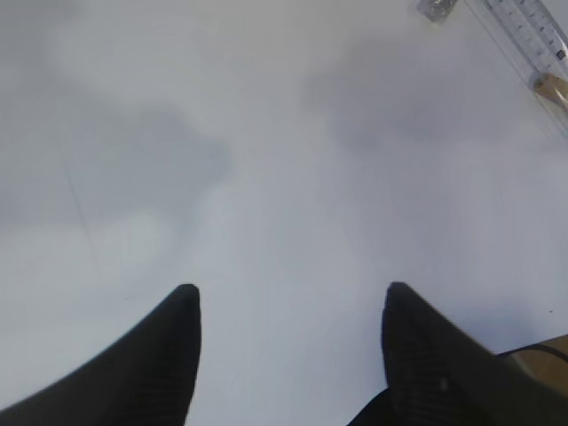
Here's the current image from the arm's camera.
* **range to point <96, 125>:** 9.8 inches
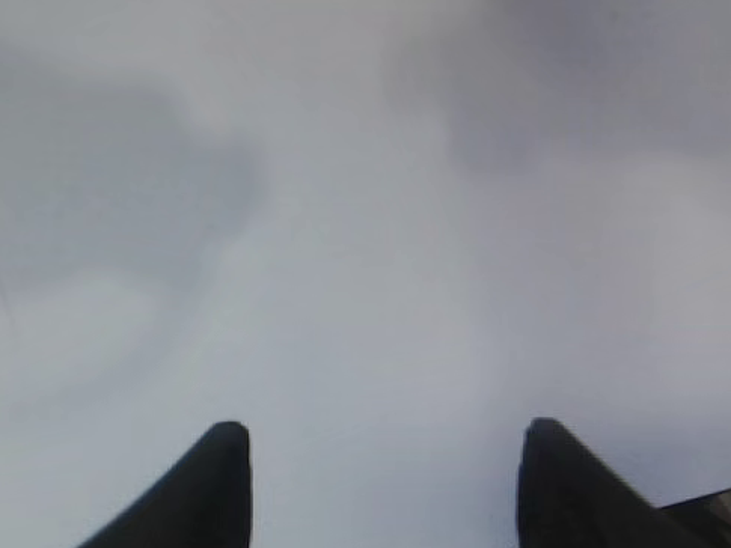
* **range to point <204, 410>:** 10.3 inches
